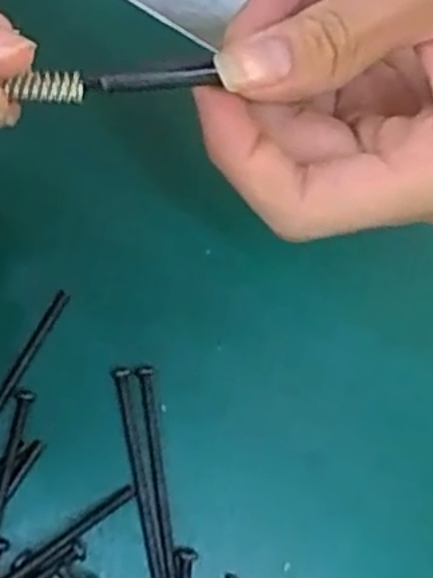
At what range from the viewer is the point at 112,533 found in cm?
24.1

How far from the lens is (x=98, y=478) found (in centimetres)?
24.3

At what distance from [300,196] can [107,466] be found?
4.27 inches

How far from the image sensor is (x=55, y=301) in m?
0.251

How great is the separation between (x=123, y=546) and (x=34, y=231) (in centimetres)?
10.0

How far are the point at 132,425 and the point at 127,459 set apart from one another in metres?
0.010

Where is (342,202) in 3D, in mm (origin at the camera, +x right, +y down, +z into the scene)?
(29, -21, 186)

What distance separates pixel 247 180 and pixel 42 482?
117 millimetres

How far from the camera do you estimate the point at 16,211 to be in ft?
0.816

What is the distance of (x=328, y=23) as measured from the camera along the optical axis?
18.3 centimetres

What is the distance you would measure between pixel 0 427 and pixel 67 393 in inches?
0.90

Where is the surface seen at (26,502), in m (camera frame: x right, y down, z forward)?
(-0.058, 0.064, 0.240)

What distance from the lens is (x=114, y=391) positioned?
9.77 inches

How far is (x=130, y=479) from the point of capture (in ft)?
0.799

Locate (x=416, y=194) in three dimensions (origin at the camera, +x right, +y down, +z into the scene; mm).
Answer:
(45, -22, 182)

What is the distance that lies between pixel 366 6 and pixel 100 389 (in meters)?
0.138

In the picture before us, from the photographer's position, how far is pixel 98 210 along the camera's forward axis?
25.5cm

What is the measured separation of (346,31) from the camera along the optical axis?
0.597 ft
